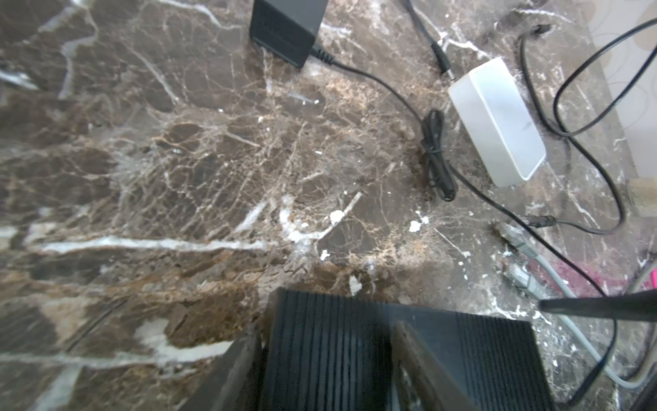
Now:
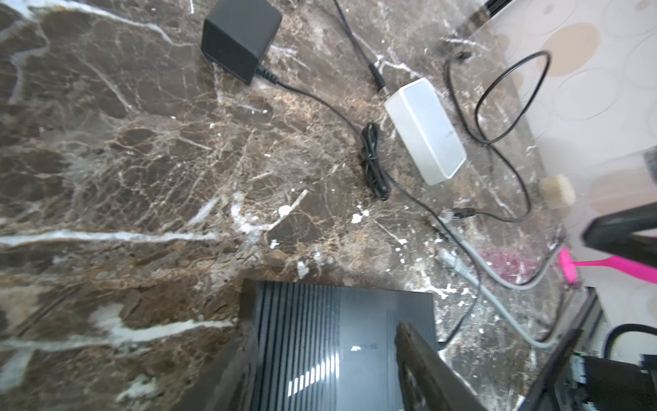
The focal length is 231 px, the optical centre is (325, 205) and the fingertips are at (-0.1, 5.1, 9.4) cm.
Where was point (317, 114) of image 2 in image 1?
[373, 104]
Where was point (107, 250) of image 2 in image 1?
[153, 259]
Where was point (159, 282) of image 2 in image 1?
[204, 296]
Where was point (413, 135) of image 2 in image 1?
[482, 126]
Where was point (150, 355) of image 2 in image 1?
[195, 377]
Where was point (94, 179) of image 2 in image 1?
[141, 180]
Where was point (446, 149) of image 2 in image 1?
[523, 143]
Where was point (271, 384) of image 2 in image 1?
out of view
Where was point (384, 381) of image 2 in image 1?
out of view
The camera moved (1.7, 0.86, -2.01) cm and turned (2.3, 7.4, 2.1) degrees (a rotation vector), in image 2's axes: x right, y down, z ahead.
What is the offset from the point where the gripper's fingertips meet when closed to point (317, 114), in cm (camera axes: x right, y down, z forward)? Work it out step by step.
Same point in image 1: (373, 104)
Lens distortion: small
With the camera's turn undone = (373, 104) rotated by (-2.3, -7.4, -2.1) degrees = (339, 115)
Parallax in x = 339 - 317 = 22 px
Pixels from centre = 339 - 325 = 14 px
Depth = (focal length * move right - pixels from centre * move ahead) / parallax = (231 * 1.7 - 14 * (-2.01)) / 22 = (392.7 - (-28.14)) / 22 = 420.84 / 22 = 19.1 cm
Right of the camera: about -0.6 cm
Down from the camera: about -7.0 cm
From the fingertips = (right, down, depth) - fingertips = (-0.6, -7.0, 19.1) - (-0.1, 5.1, 9.4) = (-0.5, -12.1, 9.7) cm
If I closed now, would that point be between the fingertips? no
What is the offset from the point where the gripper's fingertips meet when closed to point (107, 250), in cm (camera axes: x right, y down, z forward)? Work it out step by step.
Same point in image 1: (153, 259)
Lens distortion: small
With the camera's turn undone = (153, 259) rotated by (-2.3, -7.4, -2.1) degrees = (102, 284)
Parallax in y = 284 - 250 = 34 px
Pixels from centre = 284 - 205 = 79 px
Depth = (focal length * move down - pixels from centre * move ahead) / parallax = (231 * 0.86 - 79 * (-2.01)) / 34 = (198.66 - (-158.79)) / 34 = 357.45 / 34 = 10.5 cm
Right of the camera = (x - centre x) * depth / focal length = (107 - 325) * 10.5 / 231 = -9.9 cm
Down from the camera = (y - centre y) * depth / focal length = (250 - 205) * 10.5 / 231 = 2.0 cm
From the fingertips = (right, down, depth) - fingertips = (-9.9, 2.0, 10.5) - (-0.1, 5.1, 9.4) = (-9.8, -3.1, 1.1) cm
If I closed now, would that point be between the fingertips? no
